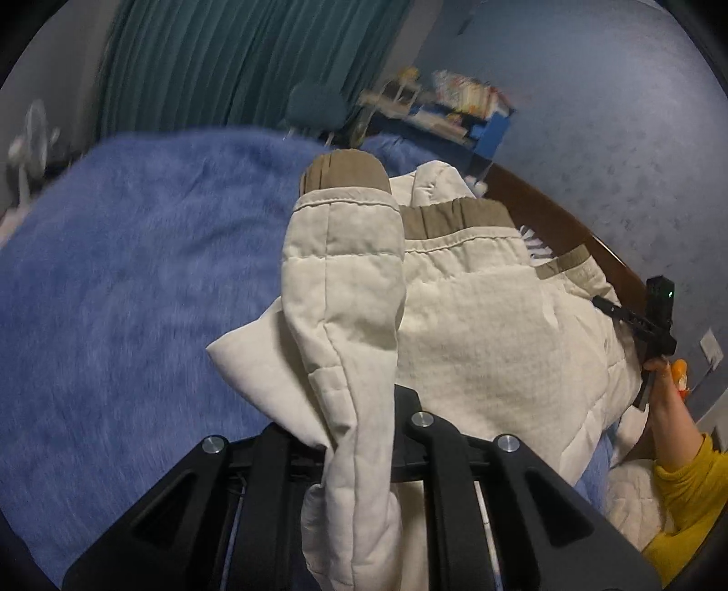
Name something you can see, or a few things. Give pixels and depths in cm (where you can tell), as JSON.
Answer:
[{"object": "cluttered shelf", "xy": [446, 109], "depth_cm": 147.2}, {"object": "blue fleece blanket", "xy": [137, 296], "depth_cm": 28.3}, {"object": "cream jacket", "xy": [492, 328]}]

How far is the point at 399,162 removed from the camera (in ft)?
3.086

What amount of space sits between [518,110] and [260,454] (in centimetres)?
192.9

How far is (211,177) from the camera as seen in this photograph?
0.590 meters

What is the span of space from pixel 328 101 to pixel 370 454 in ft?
5.201

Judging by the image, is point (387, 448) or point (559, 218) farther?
point (559, 218)

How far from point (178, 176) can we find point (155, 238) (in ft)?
0.975

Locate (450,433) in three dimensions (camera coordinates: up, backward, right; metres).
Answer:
(-0.043, -0.079, 0.028)

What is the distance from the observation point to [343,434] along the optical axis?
2.86 inches

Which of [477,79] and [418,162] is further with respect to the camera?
[477,79]

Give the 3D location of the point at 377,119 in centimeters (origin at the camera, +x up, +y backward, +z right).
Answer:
(118.5, -161.1, 9.8)

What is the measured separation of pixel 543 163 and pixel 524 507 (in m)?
1.688

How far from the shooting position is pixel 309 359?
0.080 meters

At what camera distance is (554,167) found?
3.732ft

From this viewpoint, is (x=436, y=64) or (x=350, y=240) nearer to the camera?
(x=350, y=240)

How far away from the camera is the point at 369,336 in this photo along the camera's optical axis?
0.088m

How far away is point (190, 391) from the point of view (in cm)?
24.2

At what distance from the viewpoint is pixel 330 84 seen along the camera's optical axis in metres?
1.745
